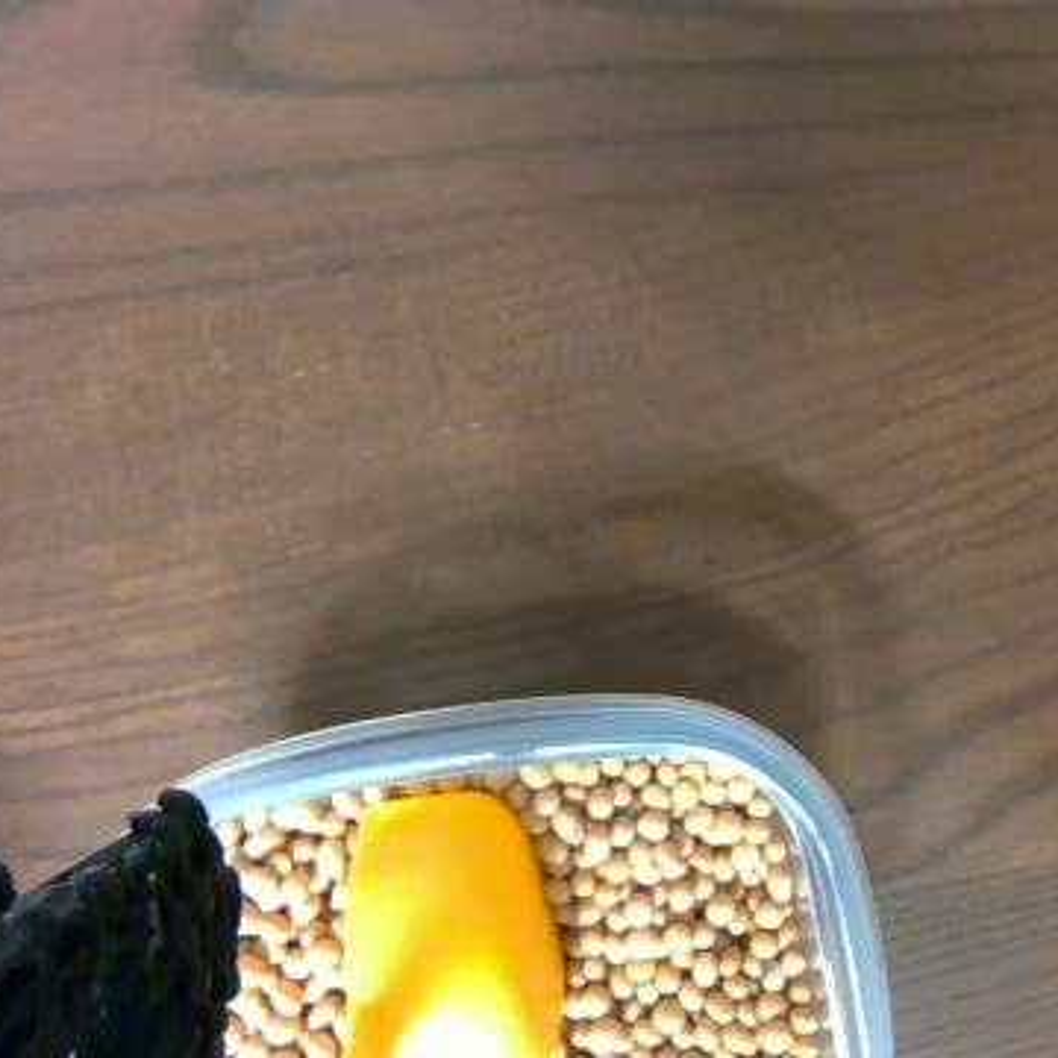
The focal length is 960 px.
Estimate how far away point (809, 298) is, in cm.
25.7
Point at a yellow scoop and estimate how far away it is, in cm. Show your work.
Position in the image: (454, 941)
Endpoints: (345, 925), (553, 925)
Span in pixels = 553 − 345 = 208 px
Actual span ≈ 4.2 cm
Distance from the camera = focal length × actual span ÷ span in pixels = 960 × 4.2 ÷ 208 = 19.4 cm
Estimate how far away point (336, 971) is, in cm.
19.9
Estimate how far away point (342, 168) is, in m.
0.260
